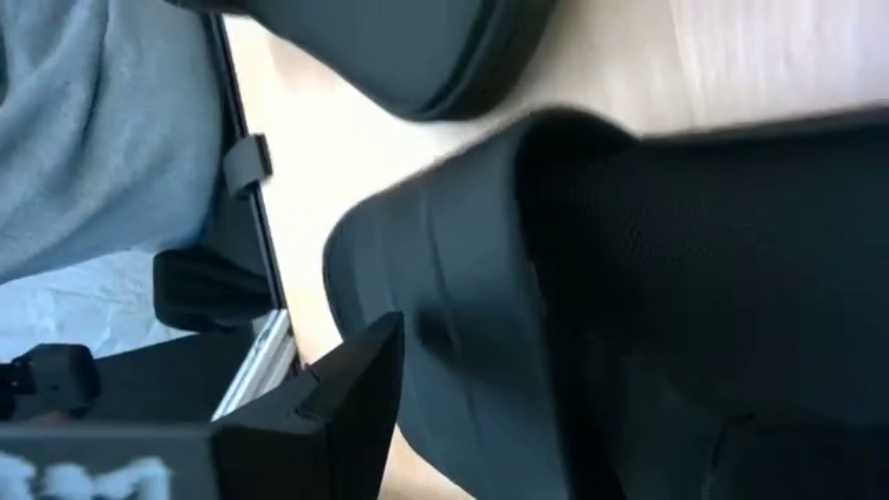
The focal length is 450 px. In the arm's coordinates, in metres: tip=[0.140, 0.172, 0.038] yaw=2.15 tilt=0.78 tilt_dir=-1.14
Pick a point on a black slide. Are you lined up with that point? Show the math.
Black slide: pixel (434, 54)
Where the gripper would land if it went straight down: (490, 326)
Error right in the image ~ -0.043 m
Error up in the image ~ 0.070 m
Image right, in the arm's axes = (cos(yaw), sin(yaw)) = (cos(2.15), sin(2.15)) = (-0.547, 0.837)
Image up, in the arm's axes = (-sin(yaw), cos(yaw)) = (-0.837, -0.547)
Move = error right * image right + error up * image up = -0.043 * (-0.547, 0.837) + 0.070 * (-0.837, -0.547) = (-0.035, -0.074) m
Target = tip + move = (0.140, 0.172) + (-0.035, -0.074) = (0.105, 0.098) m
Distance to move = sqrt((-0.035)**2 + (-0.074)**2) = 0.082 m
Lined up (within 0.02 m)? 0.082 >= 0.02, so no
